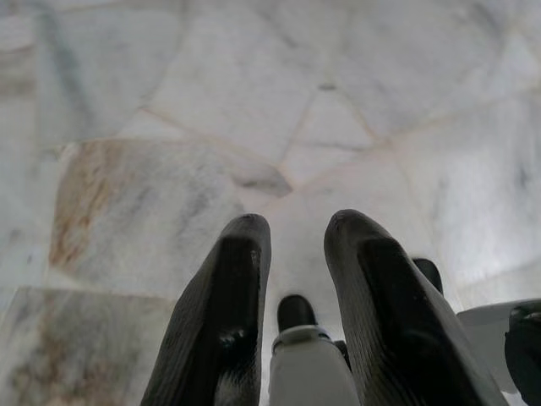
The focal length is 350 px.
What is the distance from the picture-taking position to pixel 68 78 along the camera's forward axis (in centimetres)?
83.2

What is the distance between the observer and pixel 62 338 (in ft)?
2.255

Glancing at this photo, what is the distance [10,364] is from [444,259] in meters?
0.888

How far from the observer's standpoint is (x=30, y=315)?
27.42 inches

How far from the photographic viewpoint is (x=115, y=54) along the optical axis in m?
0.833

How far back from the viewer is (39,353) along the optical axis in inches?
27.00

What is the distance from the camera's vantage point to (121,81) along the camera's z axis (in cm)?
80.9

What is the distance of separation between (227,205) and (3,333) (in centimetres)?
52.4

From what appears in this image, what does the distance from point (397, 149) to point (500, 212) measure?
0.238m

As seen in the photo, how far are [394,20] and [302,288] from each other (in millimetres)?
639

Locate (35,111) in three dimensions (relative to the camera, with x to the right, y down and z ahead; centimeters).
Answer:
(-57.3, -22.7, 81.4)

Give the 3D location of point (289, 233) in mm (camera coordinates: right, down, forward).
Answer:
(30, 55, 691)

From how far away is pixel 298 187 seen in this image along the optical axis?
0.702 meters

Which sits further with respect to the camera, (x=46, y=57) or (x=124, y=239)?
(x=46, y=57)

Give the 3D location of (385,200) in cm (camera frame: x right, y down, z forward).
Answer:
(22.4, -1.1, 69.2)

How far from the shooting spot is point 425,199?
690 millimetres

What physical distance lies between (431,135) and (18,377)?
3.170 feet

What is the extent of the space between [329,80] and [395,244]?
28.13 inches

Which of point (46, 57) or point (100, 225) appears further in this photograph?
point (46, 57)

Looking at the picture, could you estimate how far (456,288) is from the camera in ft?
2.181
